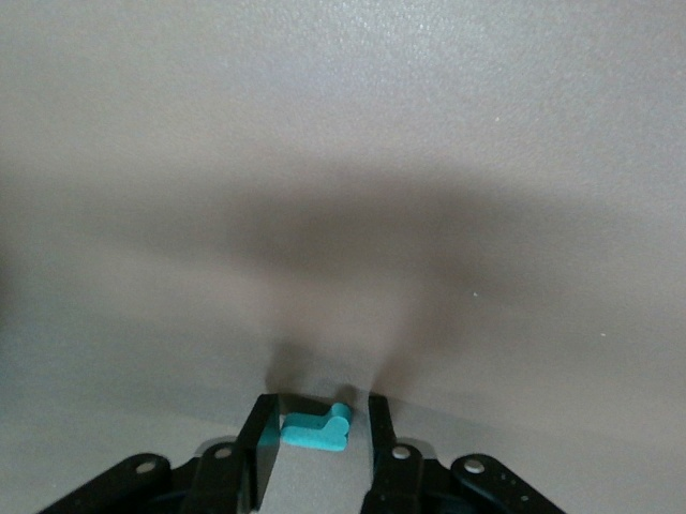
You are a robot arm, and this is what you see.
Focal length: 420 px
What is the range offset of the spot at pixel (76, 433) behind the spot at pixel (473, 343)? A rough figure will do. Tell me briefly.

About 3 centimetres.

From where this photo was taken, how far away is the spot at pixel (204, 211)? A rough figure will do. Tell me briefly.

About 14 centimetres from the camera.

How far is the spot at pixel (157, 473) from me, looking through this camera? A rough figure will do. Tell me briefly.

Depth: 11 centimetres.

Measure the spot at pixel (473, 343) to the spot at pixel (204, 211), straight line. A rough figure will do. Tell me briefly.

10 centimetres

